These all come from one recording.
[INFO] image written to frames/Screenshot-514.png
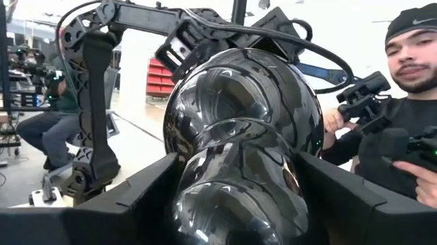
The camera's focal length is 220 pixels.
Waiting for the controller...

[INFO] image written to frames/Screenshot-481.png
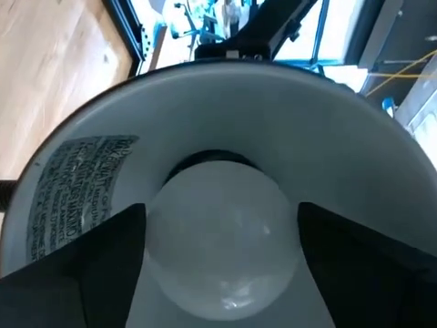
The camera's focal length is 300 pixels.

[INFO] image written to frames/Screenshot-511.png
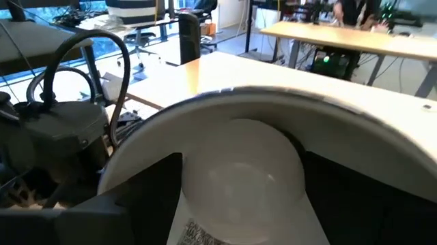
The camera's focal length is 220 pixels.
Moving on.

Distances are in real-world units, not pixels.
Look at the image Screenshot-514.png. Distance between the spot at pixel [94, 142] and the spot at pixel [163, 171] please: About 0.411 metres.
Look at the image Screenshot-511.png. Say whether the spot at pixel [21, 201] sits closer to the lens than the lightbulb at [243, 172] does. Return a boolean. False
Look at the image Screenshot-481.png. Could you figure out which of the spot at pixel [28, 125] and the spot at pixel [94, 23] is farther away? The spot at pixel [94, 23], I'd say.
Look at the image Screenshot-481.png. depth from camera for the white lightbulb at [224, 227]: 0.106 metres from the camera.
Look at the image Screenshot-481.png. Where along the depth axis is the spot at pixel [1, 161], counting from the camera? Estimated at 0.348 metres.
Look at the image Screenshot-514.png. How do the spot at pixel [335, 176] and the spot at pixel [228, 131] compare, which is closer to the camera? The spot at pixel [335, 176] is closest.
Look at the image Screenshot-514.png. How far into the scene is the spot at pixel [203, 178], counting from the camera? 0.078 metres from the camera.
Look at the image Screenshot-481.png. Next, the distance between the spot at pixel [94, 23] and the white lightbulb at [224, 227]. I'd say 0.565 metres.
